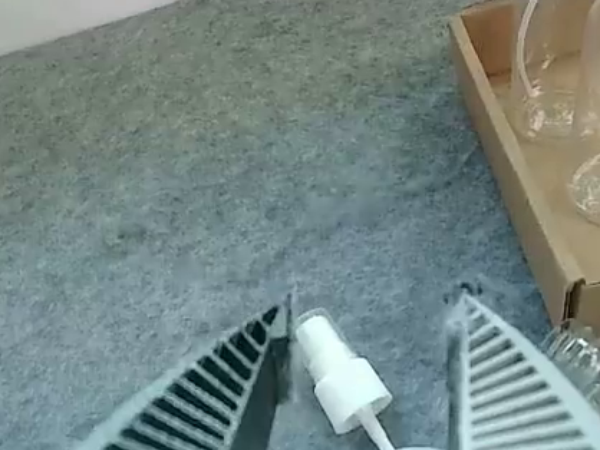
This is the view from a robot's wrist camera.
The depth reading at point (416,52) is 347 mm.
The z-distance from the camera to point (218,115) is 353 mm.
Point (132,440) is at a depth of 95 mm.
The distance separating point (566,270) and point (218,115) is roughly 210 mm.
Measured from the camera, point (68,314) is 293 mm away.
